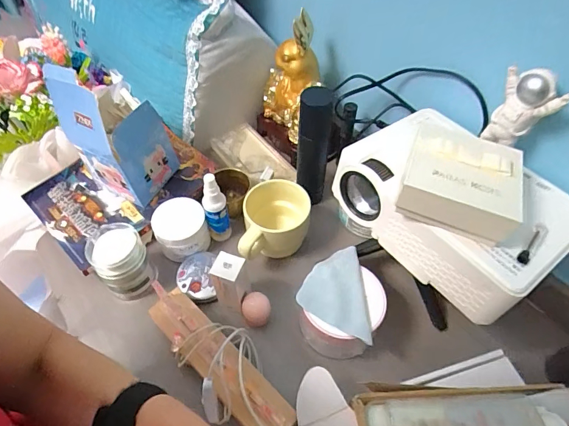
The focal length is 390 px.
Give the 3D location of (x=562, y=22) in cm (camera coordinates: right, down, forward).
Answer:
(33.6, -23.2, 48.4)

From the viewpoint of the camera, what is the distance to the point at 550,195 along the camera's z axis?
390mm

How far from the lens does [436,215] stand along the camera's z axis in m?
0.332

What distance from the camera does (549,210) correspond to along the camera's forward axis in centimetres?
37.6

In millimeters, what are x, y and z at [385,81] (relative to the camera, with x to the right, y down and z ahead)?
(127, -167, 492)

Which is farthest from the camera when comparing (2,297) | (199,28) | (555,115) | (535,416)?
(199,28)

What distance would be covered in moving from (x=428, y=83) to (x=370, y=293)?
0.258 m

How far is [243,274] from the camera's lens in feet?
1.681

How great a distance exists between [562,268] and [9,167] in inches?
30.62

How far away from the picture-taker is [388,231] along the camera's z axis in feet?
1.317

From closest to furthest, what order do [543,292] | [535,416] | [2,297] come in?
[2,297] < [535,416] < [543,292]

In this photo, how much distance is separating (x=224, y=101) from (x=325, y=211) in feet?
0.790

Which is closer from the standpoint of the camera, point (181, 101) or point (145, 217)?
point (145, 217)

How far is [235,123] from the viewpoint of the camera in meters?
0.653

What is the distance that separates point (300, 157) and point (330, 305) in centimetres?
26.0

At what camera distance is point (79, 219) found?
0.525m

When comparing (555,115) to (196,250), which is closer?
(555,115)

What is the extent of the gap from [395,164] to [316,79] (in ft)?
0.701

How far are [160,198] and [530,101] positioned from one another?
0.441 metres

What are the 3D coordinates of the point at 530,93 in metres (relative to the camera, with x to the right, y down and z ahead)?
(0.216, -0.106, 0.349)

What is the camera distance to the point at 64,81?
0.424 meters

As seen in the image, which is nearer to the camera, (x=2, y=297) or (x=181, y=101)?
(x=2, y=297)

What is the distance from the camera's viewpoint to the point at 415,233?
36.8cm
